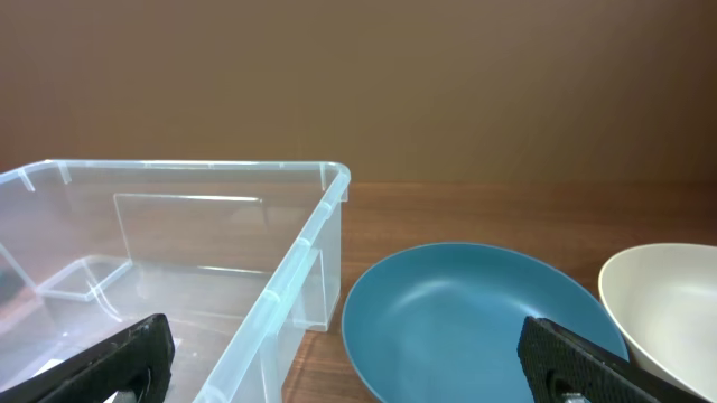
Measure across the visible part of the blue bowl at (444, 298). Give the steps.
Actual span ~ 20.0 cm
Edge pixels: (342, 323), (609, 321)
Apparent span = sqrt((609 - 342)**2 + (323 - 321)**2) = 267 px
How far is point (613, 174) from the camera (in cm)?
57.6
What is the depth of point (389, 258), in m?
0.353
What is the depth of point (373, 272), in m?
0.341
